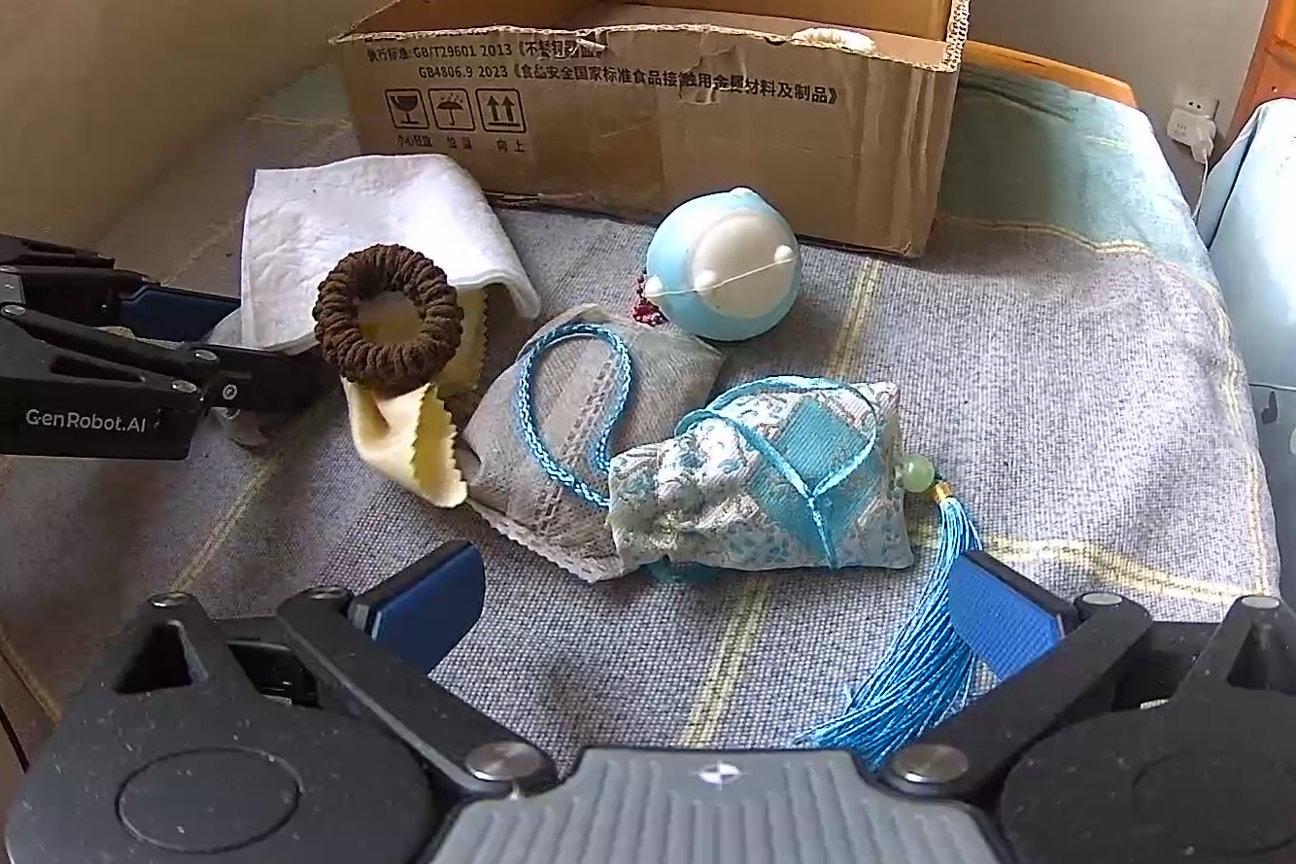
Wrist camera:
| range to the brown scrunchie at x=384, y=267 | 18 centimeters |
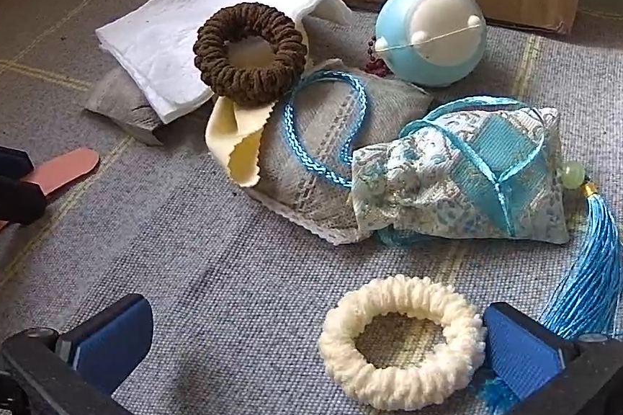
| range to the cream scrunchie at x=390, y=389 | 13 centimeters |
